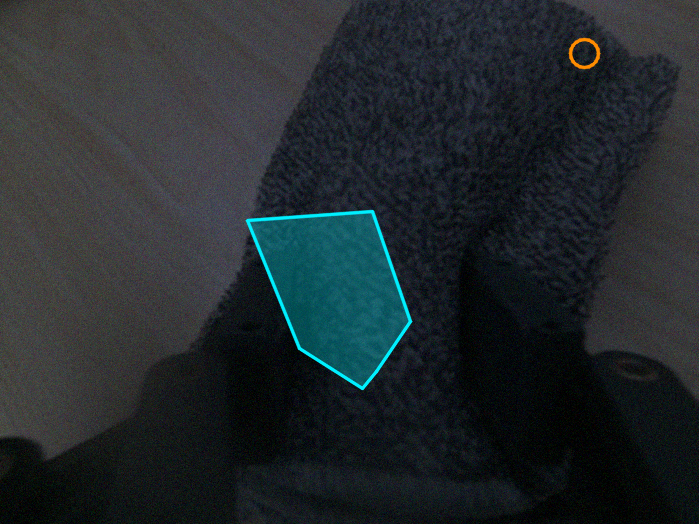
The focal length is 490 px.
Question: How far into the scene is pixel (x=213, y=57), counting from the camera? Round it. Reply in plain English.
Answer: Roughly 19cm.

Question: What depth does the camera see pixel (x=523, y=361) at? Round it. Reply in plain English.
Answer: Estimated at 7cm.

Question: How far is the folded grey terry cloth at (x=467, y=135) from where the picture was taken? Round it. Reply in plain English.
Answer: 9cm or so.

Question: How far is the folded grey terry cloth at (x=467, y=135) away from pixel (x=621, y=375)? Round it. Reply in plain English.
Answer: About 5cm, straight-line.

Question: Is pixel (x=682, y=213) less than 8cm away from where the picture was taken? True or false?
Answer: false

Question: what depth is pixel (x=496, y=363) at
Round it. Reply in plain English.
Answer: 8cm, roughly.

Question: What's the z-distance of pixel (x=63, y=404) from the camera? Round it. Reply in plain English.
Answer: Around 13cm.

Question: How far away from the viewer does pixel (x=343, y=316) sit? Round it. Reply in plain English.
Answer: I'd say 9cm.

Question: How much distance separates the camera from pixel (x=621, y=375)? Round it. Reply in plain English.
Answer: Its depth is about 7cm.

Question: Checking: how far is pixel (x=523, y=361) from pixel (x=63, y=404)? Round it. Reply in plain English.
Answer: Best guess: 12cm.

